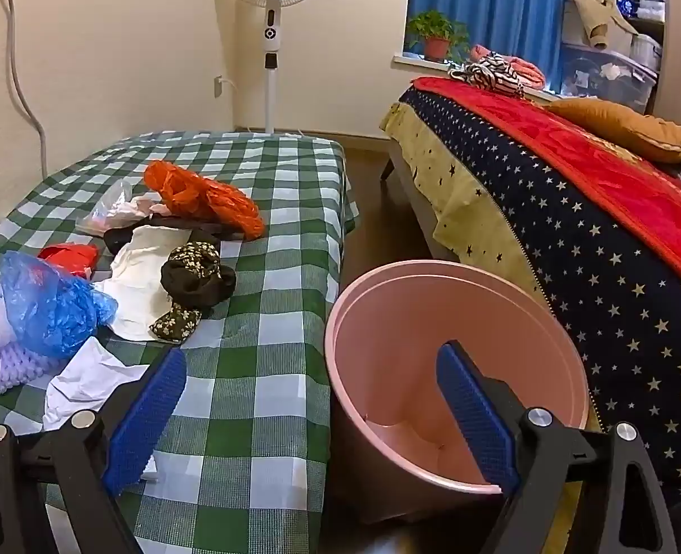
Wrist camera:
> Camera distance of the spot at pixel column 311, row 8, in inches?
47.0 in
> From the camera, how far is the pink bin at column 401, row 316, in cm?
38.0 cm
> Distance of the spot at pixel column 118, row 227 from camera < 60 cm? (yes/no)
yes
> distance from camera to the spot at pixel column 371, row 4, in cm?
119.9 cm
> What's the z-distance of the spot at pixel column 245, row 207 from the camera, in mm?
343 mm
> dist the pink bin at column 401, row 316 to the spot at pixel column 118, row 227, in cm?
31.8 cm
